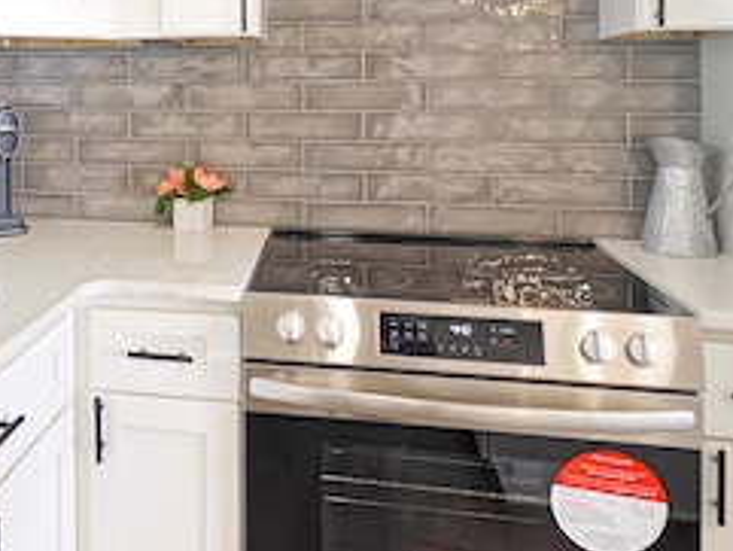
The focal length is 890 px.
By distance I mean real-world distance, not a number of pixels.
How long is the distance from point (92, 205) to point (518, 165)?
3.84 feet

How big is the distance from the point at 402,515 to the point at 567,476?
0.99 ft

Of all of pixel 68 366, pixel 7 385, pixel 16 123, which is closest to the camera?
pixel 7 385

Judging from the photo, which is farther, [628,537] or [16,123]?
[16,123]

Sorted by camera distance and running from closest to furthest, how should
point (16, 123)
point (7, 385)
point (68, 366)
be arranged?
point (7, 385)
point (68, 366)
point (16, 123)

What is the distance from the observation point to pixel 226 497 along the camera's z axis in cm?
183

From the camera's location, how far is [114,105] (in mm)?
2417

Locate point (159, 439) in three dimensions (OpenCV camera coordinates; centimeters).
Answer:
(-43, 34, 182)

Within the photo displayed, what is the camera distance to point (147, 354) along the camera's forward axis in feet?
5.91

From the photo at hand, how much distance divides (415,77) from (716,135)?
2.33ft

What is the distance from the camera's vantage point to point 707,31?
2.17 m

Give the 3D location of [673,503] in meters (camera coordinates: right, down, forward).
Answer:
(0.51, 0.39, 1.77)

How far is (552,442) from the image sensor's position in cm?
175

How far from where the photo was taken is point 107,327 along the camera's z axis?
179 cm

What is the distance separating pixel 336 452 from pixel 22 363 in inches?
25.2

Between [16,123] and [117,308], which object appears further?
[16,123]

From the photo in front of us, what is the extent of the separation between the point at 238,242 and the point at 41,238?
517mm

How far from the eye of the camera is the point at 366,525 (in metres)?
1.79

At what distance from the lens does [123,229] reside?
2.38 m

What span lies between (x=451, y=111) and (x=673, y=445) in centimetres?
103

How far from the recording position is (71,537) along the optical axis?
1748 millimetres

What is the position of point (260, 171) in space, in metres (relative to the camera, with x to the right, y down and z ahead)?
(-0.31, -0.29, 2.45)

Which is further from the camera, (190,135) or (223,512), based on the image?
(190,135)
